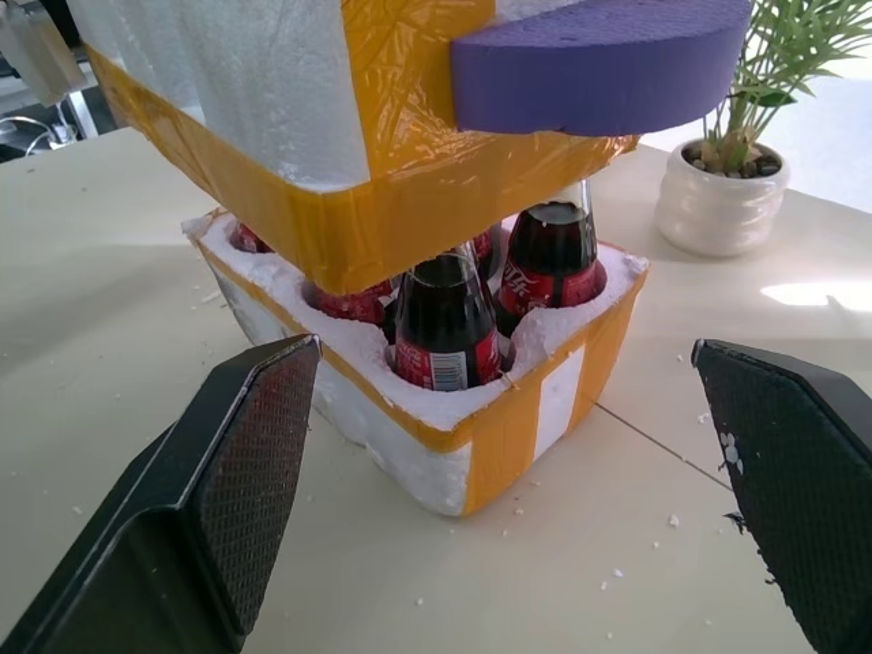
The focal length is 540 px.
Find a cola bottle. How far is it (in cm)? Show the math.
Pixel: (446, 320)
Edges: (397, 325), (493, 312)
Span in pixels = √((493 - 397)² + (325 - 312)²) = 97 px
Physical span ≈ 4.5 cm
Distance from the camera = focal length × physical span / span in pixels = 540 × 4.5 / 97 = 25.1 cm
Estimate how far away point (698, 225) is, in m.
0.48
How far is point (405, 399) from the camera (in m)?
0.25
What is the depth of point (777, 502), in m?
0.08
